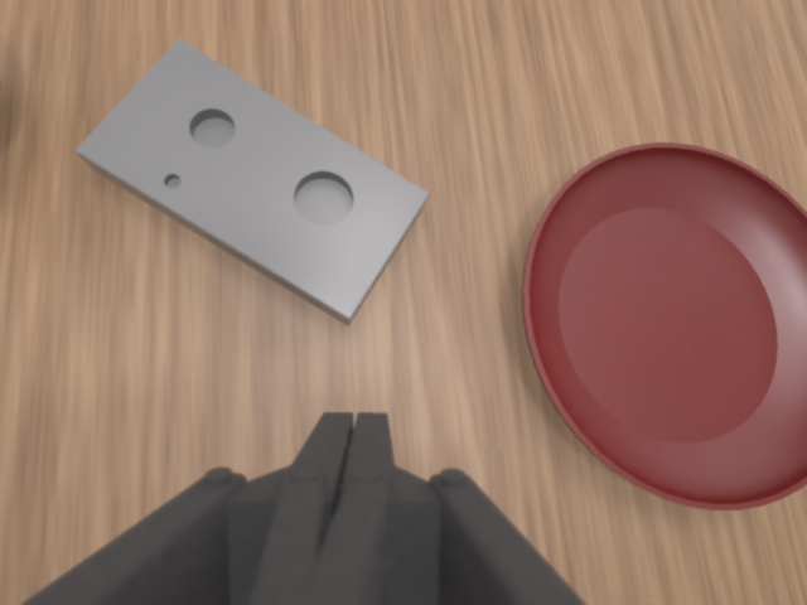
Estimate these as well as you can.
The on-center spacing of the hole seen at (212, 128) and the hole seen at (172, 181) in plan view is 2.3 cm.
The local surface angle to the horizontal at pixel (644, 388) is 0°.
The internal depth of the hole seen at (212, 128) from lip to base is 0.5 cm.
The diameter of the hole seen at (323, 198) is 2.0 cm.
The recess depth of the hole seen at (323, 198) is 0.6 cm.
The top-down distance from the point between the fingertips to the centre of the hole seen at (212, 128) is 11.5 cm.
